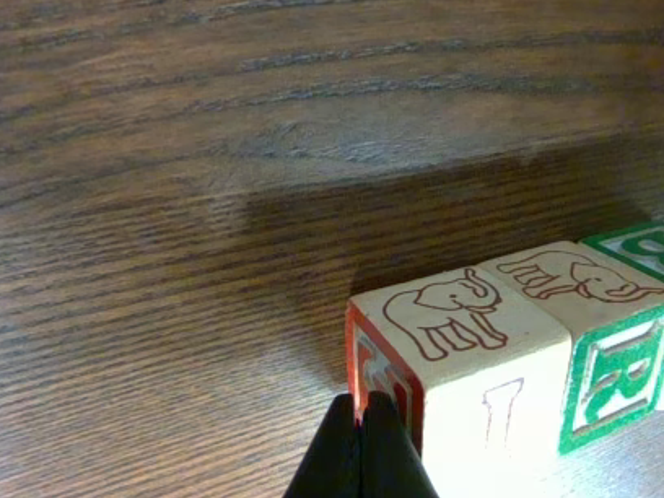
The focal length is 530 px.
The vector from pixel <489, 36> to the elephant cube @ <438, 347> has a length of 5.8 centimetres.
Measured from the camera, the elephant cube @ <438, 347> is 8.9 centimetres away.
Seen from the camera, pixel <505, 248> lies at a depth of 11.8 centimetres.
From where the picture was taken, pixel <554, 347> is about 8.9 centimetres away.
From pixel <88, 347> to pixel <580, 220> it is 10.8 centimetres.
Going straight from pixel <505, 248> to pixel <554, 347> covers 3.4 centimetres.
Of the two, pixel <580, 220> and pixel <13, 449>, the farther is pixel <580, 220>.
